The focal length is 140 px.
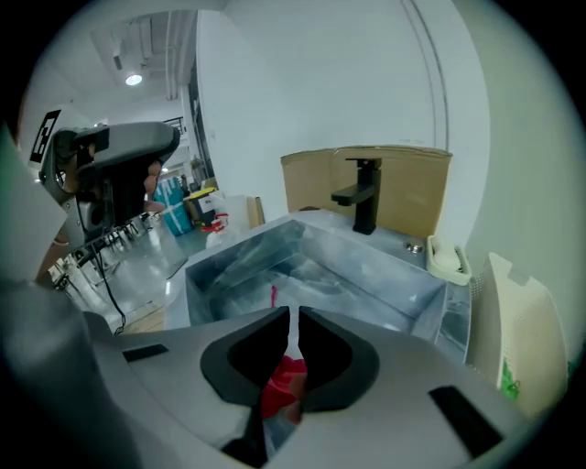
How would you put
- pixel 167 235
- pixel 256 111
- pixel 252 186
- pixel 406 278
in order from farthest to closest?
pixel 167 235, pixel 252 186, pixel 256 111, pixel 406 278

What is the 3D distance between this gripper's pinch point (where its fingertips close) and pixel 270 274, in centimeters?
31.6

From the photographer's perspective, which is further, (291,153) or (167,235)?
(167,235)

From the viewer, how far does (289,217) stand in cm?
45.2

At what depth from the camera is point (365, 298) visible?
301 mm

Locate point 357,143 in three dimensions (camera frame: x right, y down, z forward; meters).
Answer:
(0.188, -0.271, 0.338)

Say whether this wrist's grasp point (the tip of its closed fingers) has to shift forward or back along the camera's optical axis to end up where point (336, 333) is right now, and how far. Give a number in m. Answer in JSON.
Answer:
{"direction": "back", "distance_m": 0.044}

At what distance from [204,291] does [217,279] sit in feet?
0.16

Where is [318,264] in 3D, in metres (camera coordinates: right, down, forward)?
(0.080, 0.091, 0.433)

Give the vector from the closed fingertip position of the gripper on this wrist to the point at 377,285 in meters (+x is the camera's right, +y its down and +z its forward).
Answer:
(0.200, 0.060, 0.171)

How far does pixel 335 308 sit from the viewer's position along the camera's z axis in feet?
0.95

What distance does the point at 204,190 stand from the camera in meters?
1.73

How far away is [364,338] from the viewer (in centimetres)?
5.5

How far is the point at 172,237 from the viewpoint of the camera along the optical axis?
5.893ft

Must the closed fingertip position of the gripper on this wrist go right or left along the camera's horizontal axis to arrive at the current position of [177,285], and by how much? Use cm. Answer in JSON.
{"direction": "left", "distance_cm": 23.4}

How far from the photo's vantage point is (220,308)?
304mm

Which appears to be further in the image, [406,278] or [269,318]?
[406,278]

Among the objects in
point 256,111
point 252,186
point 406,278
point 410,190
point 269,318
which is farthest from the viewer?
point 252,186

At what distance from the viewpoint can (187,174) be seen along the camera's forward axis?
3707 mm

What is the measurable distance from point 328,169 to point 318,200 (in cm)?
12.4

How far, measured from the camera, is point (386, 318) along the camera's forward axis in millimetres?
244

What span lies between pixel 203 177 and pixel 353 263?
4821mm

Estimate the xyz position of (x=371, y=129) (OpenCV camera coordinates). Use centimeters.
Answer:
(21.3, -29.1, 29.2)

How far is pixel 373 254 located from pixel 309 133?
0.47 m

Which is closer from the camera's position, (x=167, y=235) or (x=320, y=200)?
(x=320, y=200)

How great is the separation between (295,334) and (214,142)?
1916mm

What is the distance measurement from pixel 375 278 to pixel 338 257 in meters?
0.11
